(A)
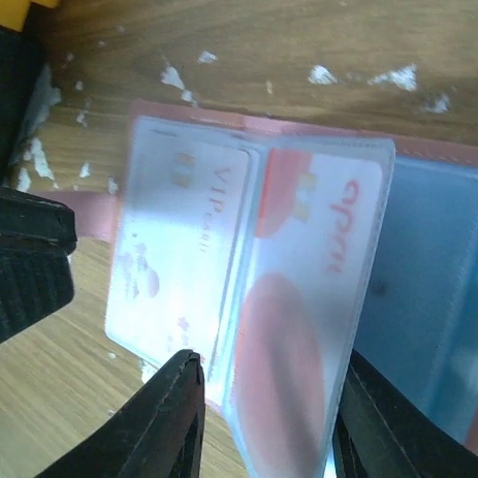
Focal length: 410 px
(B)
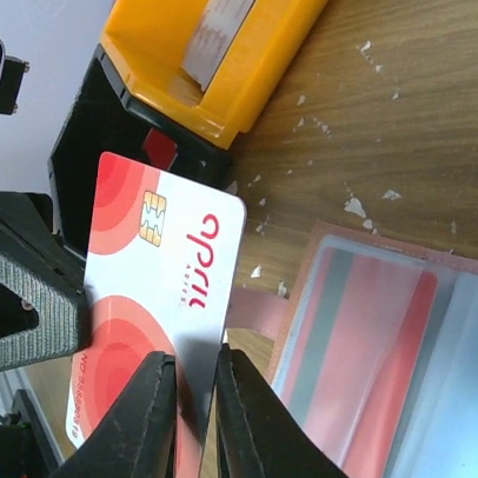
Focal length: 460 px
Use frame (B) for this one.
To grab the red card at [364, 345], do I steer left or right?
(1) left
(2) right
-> (2)
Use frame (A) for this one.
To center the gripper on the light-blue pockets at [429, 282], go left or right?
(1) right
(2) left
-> (1)
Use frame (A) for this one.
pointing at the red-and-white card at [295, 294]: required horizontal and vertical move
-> 0.007m right, 0.014m up
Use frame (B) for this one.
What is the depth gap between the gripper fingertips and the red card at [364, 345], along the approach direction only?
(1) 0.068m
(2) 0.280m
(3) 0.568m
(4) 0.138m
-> (1)
